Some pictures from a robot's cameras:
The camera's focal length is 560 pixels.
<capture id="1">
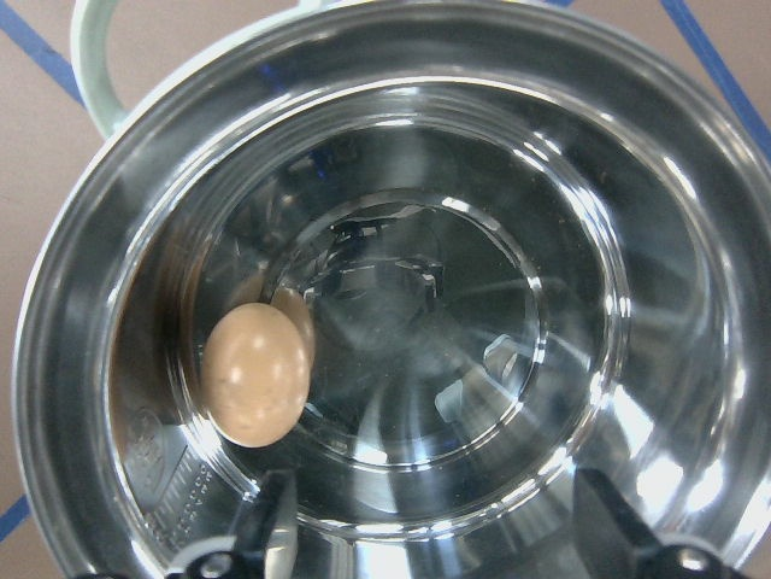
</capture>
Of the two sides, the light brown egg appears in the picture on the left.
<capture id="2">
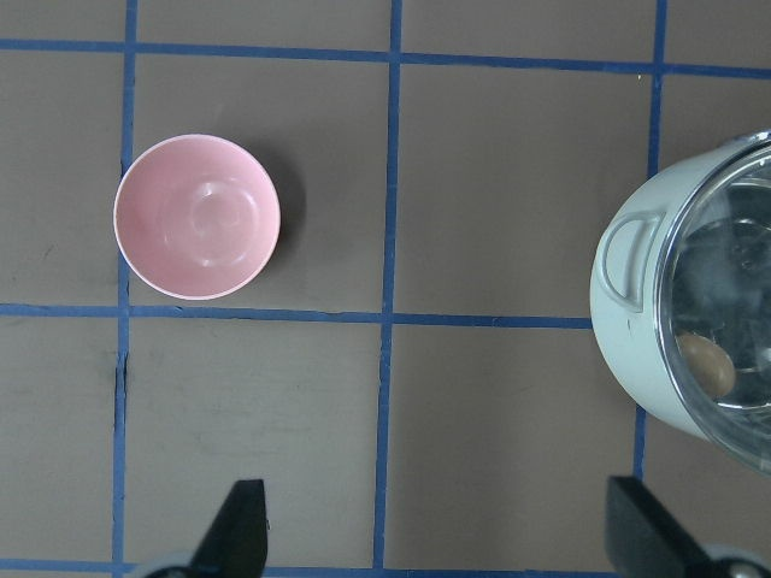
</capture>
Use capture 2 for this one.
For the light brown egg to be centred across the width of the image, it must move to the left.
